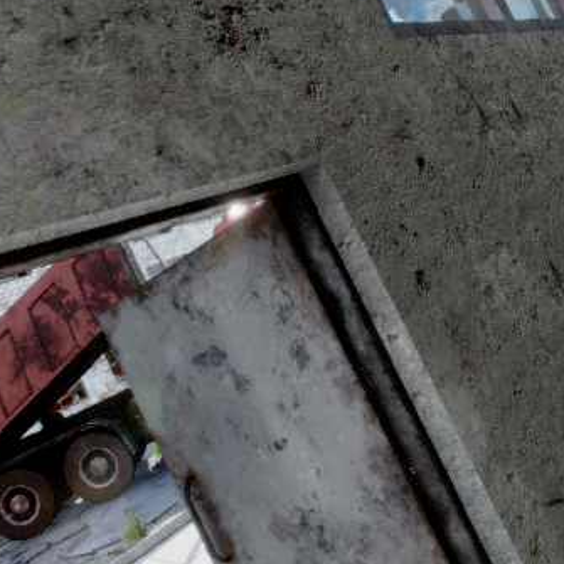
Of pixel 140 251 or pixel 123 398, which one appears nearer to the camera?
pixel 123 398

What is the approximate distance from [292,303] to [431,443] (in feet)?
2.11

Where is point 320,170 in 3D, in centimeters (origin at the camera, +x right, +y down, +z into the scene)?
(11, -35, 181)

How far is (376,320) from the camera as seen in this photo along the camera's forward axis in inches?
72.4

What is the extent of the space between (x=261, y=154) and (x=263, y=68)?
329 mm

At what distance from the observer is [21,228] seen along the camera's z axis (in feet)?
3.48

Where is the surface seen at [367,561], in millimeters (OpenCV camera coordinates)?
(308, 1041, 2009)

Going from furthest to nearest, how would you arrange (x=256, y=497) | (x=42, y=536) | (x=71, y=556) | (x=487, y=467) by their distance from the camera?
1. (x=42, y=536)
2. (x=71, y=556)
3. (x=256, y=497)
4. (x=487, y=467)

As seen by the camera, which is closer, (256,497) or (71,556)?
(256,497)

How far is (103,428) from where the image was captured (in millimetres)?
9514

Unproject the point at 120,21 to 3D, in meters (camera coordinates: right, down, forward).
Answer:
(-0.44, -0.69, 1.44)

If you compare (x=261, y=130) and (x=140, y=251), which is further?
(x=140, y=251)

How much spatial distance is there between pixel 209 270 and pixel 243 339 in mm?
299

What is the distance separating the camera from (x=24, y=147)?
113 centimetres

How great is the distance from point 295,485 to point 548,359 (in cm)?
109

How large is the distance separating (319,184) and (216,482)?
1.38 m

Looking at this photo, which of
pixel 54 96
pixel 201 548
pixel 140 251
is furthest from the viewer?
pixel 140 251

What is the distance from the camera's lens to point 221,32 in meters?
1.69

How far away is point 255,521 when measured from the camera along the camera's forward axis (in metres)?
2.27

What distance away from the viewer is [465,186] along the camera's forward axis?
7.67 ft

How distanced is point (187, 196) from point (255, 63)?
56 cm

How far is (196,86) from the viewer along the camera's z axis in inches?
60.7

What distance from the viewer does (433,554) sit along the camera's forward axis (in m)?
1.86
